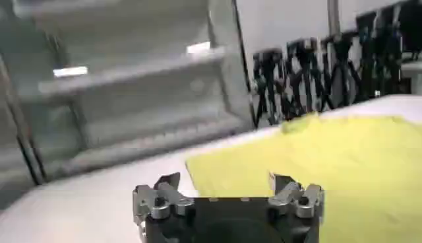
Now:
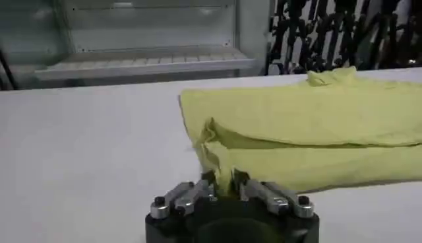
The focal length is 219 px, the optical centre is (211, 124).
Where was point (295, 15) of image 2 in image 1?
[269, 76]
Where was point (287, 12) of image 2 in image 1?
[262, 75]
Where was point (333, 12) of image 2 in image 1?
[300, 68]
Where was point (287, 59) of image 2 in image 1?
[272, 112]
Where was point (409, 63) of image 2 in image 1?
[375, 94]
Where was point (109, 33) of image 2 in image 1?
[119, 120]
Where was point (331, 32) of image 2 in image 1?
[303, 82]
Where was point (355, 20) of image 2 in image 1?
[321, 69]
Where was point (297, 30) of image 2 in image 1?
[274, 88]
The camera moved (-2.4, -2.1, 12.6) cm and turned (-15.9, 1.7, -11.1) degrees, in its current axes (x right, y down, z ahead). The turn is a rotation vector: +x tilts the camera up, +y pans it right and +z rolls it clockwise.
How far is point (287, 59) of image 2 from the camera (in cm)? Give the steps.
In image 1: (272, 112)
Lens distortion: small
Without the rotation = (272, 112) rotated by (15.9, -1.7, 11.1) degrees = (275, 61)
Parallax in x = 275 − 287 = -12 px
Pixels from centre = 275 − 211 = 64 px
Depth = (focal length × move right − pixels from centre × move ahead) ÷ parallax = (219 × (-2.4) − 64 × 12.6) ÷ (-12) = (-525.6 − 806.4) ÷ (-12) = -1332 ÷ (-12) = 111.0 cm
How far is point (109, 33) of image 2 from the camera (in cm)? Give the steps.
In image 1: (119, 120)
Lens distortion: small
Without the rotation = (119, 120) rotated by (15.9, -1.7, 11.1) degrees = (115, 37)
Parallax in x = 115 − 109 = 6 px, too small to triangulate
Depth ≈ 115.1 cm
